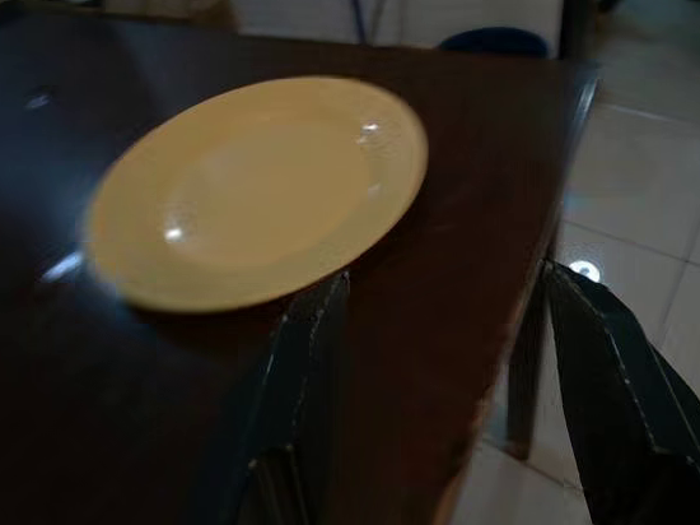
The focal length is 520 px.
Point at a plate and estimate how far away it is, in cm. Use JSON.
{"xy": [253, 189], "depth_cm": 35.4}
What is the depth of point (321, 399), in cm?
8.0
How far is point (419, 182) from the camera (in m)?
0.309
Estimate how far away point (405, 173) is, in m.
0.325
